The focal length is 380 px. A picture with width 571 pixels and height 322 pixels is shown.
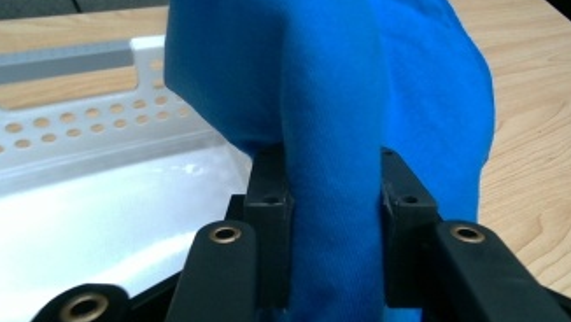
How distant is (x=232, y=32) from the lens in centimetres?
9.1

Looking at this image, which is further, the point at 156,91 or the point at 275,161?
the point at 156,91

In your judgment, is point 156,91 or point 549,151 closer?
point 156,91

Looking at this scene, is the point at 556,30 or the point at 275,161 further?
the point at 556,30

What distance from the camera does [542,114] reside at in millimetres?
410

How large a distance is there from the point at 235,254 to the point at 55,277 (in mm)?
213

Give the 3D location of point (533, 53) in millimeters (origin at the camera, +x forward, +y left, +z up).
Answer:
(477, -315, 137)

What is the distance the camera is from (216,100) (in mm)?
117

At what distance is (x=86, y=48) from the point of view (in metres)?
0.220

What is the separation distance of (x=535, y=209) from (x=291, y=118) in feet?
1.098

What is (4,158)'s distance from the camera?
0.244 m

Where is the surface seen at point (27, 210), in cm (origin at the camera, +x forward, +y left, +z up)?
(24.4, 16.6, -3.2)

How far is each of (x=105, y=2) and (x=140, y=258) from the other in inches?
51.30

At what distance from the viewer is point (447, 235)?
7.1 centimetres

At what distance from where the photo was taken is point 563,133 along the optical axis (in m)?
0.399

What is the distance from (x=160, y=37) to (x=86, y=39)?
142 mm

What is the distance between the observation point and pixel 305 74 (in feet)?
0.263

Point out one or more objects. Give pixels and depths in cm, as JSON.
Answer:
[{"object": "white basket", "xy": [21, 207], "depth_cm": 24.4}]
